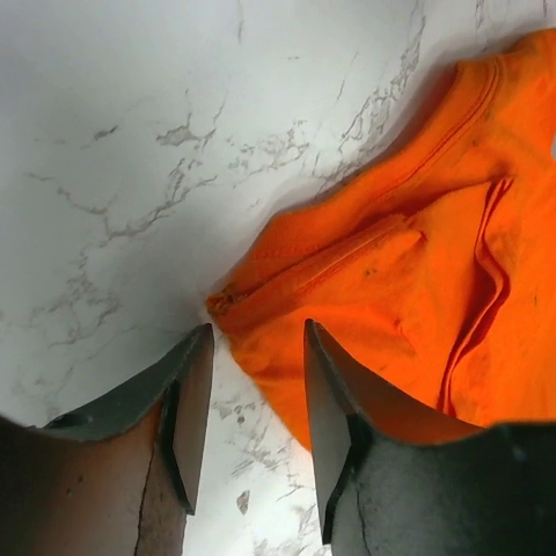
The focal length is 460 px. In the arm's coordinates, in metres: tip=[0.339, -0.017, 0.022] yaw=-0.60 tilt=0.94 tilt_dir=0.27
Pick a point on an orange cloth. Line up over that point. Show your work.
Orange cloth: pixel (445, 266)
Spot straight below the gripper: (242, 331)
Gap right in the picture ≈ 0.127 m
Gap up in the picture ≈ 0.007 m
Picture right, in the arm's axes = (cos(yaw), sin(yaw)) = (cos(-0.60), sin(-0.60)) = (0.825, -0.565)
Picture up, in the arm's axes = (-sin(yaw), cos(yaw)) = (0.565, 0.825)
Move = gap right * picture right + gap up * picture up = 0.127 * (0.825, -0.565) + 0.007 * (0.565, 0.825) = (0.109, -0.066) m
New position = tip + move = (0.339, -0.017) + (0.109, -0.066) = (0.448, -0.083) m
Length of the move = sqrt(0.109^2 + (-0.066)^2) = 0.127 m
Lined up before the move (within 0.02 m)? 0.127 >= 0.02, so no
